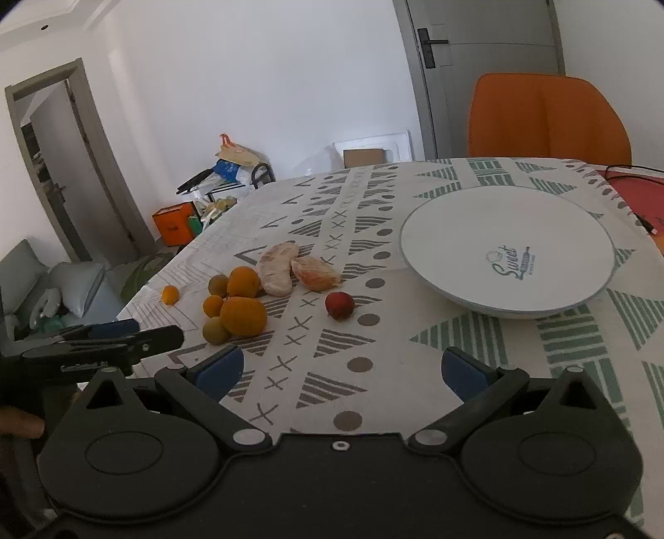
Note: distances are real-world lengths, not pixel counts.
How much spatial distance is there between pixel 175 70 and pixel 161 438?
243.8cm

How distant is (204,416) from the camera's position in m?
0.061

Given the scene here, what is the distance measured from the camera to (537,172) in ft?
1.337

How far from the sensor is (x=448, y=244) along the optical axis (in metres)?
0.298

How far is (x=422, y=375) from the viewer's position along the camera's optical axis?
20.5 cm

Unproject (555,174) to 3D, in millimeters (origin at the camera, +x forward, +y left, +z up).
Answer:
(396, -345, 164)

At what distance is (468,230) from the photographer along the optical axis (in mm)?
309

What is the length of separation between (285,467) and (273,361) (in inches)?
8.17

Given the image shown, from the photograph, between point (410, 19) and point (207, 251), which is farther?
point (410, 19)

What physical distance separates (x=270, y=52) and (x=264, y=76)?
0.162 meters

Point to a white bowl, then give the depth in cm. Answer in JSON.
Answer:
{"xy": [457, 232], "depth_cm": 30.8}

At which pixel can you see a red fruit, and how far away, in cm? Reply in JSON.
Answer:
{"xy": [339, 304], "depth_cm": 26.2}

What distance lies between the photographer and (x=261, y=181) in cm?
189.7

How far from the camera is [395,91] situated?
1.471 metres

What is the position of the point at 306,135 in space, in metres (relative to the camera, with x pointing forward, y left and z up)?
(1.768, 0.218, 0.867)

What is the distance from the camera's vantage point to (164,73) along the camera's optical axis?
1624mm

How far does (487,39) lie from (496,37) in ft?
0.184

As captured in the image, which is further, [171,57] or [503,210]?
[171,57]

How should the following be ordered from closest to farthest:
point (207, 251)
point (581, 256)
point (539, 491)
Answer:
1. point (539, 491)
2. point (581, 256)
3. point (207, 251)
